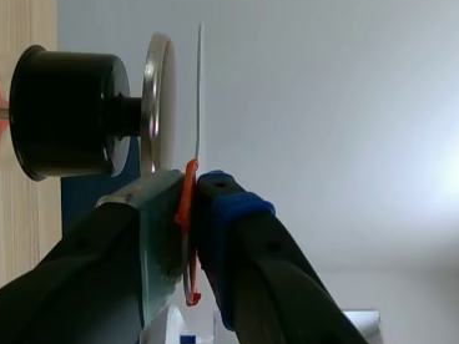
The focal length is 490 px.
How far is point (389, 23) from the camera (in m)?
1.242
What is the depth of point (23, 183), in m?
0.423
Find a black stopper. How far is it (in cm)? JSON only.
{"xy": [74, 117], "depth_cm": 13.7}
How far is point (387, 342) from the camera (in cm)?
269.9
